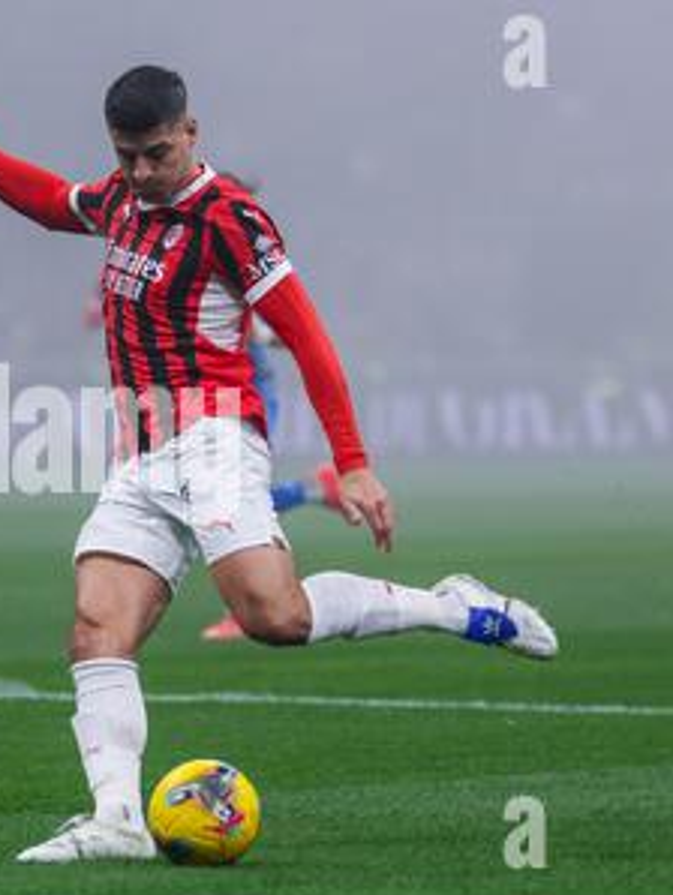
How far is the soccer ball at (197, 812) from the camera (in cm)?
1524.2
